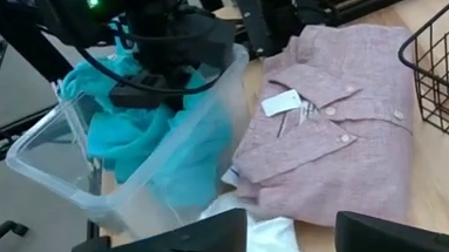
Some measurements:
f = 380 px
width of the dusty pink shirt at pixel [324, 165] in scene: 19.7 centimeters
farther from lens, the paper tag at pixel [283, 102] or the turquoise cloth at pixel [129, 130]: The paper tag
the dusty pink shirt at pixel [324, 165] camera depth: 42.9 centimeters
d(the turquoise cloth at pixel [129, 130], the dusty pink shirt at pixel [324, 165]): 22.2 centimeters
